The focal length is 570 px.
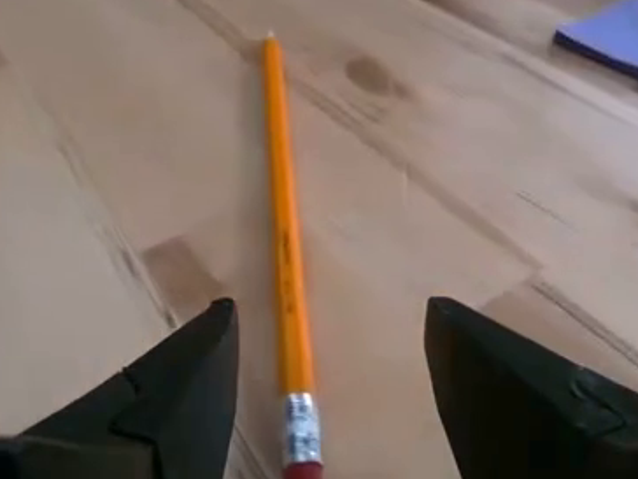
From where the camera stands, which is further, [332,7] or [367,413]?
[332,7]

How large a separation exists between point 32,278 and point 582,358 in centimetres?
13.8

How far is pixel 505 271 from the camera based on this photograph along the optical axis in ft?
0.502

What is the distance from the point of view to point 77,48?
239mm

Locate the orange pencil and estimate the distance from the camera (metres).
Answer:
(284,260), 0.150 metres

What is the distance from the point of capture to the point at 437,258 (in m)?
0.156

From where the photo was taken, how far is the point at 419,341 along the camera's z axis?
13.6 centimetres

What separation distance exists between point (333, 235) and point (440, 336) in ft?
0.215

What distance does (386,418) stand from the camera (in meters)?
0.122

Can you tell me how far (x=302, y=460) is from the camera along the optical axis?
111 mm

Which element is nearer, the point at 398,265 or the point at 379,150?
the point at 398,265

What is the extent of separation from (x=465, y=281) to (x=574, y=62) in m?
0.136

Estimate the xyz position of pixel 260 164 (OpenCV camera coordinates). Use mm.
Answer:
(-19, -25, 184)

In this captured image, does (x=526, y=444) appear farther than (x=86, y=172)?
No

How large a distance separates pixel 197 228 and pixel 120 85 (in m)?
0.092

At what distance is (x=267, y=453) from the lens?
11.6cm

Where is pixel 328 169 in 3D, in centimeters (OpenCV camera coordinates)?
(0.3, -2.2, 18.2)

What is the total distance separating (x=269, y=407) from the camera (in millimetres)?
123
